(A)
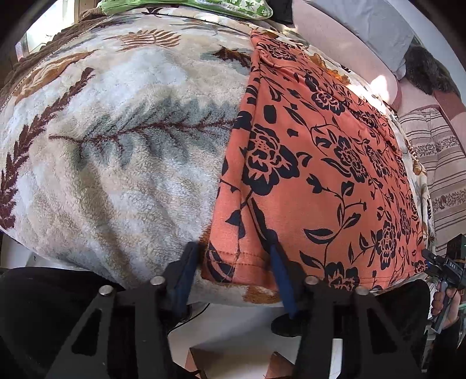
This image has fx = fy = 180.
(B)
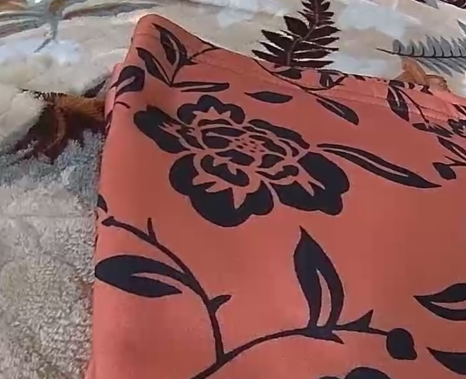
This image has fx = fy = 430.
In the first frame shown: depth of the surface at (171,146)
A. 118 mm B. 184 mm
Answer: A
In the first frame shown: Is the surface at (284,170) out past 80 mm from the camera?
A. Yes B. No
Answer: A
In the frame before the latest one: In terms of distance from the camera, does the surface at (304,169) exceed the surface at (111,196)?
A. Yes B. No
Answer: A
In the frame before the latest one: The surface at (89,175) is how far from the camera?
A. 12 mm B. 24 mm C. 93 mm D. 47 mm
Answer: C
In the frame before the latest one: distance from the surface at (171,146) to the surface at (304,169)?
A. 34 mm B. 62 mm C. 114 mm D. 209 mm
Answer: C
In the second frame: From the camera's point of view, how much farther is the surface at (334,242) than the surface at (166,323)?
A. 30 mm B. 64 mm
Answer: A
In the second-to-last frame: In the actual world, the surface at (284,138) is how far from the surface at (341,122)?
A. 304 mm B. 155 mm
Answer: B
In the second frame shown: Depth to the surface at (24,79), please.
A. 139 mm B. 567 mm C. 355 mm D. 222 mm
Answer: D
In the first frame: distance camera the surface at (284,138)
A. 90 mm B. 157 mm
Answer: B
